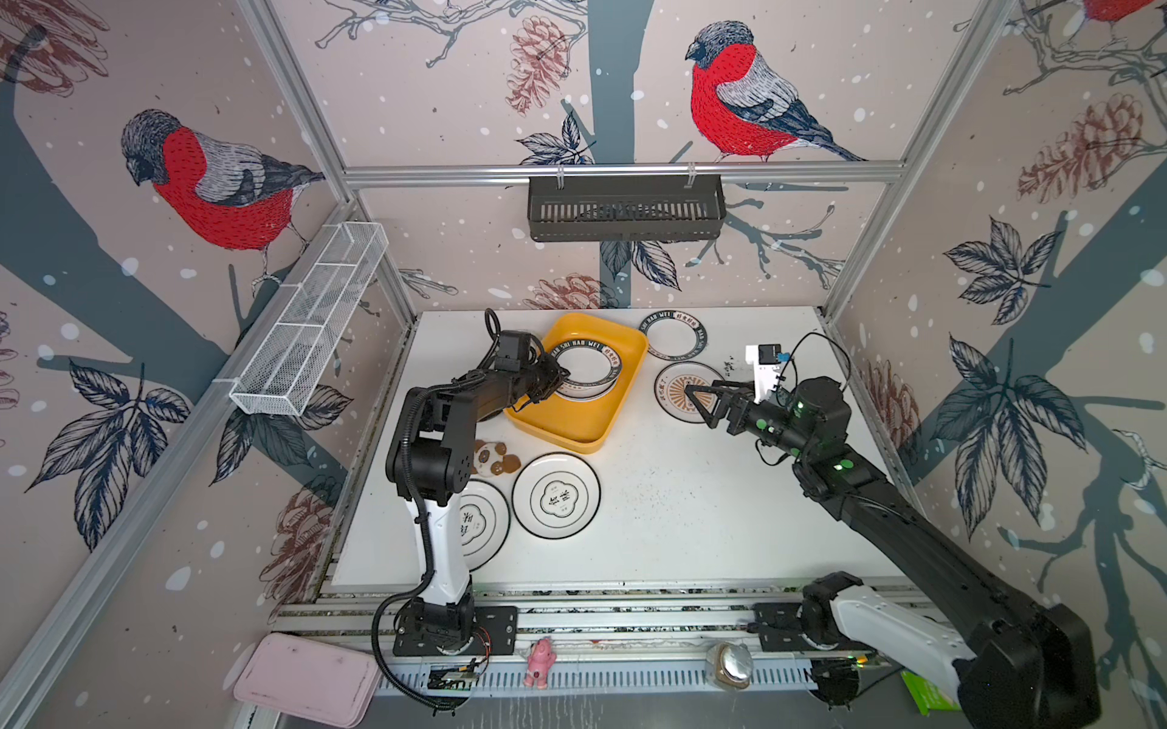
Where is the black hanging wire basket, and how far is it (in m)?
(690, 206), 0.954 m
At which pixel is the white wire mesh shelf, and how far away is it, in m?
(357, 247), 0.939 m
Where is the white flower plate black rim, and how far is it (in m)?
(556, 495), 0.893 m
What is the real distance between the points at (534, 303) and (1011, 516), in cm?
107.7
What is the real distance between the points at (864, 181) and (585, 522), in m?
0.936
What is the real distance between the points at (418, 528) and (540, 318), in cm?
70.9
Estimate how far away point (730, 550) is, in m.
0.838
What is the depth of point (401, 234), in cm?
107.3
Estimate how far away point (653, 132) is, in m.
0.909
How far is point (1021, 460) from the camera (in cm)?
69.4
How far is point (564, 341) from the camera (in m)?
1.124
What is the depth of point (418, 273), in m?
1.168
